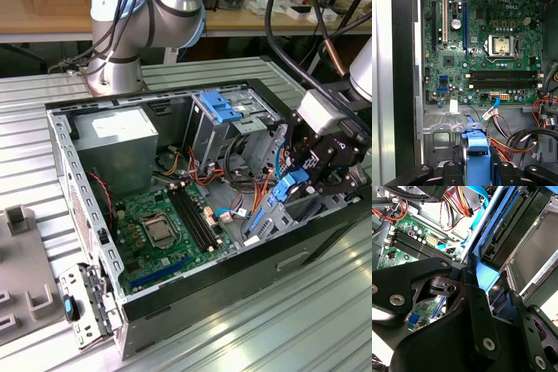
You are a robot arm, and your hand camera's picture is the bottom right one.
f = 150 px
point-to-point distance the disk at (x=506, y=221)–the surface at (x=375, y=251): 11.8 inches
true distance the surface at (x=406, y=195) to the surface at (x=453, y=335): 8.9 inches
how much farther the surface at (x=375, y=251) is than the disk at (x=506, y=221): 7.8 inches
